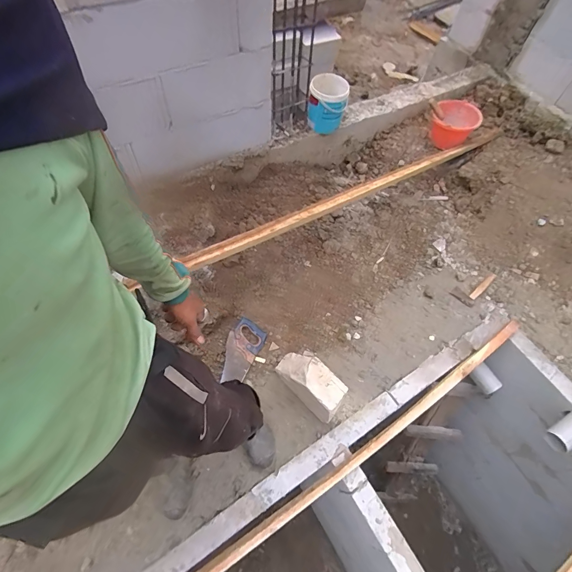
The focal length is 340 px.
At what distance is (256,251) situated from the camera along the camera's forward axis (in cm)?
140.8

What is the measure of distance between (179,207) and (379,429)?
112.0 cm

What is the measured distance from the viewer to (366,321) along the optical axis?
4.590 feet

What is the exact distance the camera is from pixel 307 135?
157.7 centimetres

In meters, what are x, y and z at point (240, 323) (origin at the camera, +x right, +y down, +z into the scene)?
(-0.173, 0.143, 1.321)

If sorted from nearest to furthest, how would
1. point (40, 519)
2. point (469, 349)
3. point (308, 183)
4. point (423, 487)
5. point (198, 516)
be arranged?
point (40, 519)
point (198, 516)
point (469, 349)
point (308, 183)
point (423, 487)

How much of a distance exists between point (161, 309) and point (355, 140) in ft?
4.827

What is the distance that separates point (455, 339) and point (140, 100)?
144.2 centimetres

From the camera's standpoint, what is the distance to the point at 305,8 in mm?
1242

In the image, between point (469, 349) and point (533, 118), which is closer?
point (469, 349)

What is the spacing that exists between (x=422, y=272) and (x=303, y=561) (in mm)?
1754

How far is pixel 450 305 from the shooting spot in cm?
146.3

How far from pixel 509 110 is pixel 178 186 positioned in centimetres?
174.9

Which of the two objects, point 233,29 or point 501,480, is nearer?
point 233,29

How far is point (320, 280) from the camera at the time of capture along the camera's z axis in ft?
4.719

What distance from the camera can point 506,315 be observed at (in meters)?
1.448

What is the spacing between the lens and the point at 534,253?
157.2 centimetres

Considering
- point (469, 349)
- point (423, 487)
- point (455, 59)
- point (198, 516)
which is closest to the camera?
point (198, 516)

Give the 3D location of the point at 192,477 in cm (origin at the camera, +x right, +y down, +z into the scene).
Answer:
(-30.5, 62.7, 112.1)

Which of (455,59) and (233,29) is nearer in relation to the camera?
(233,29)

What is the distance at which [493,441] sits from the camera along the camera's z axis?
1.739m

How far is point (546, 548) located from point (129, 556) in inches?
75.68

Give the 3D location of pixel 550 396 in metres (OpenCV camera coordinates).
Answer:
(1.046, 0.436, 1.356)
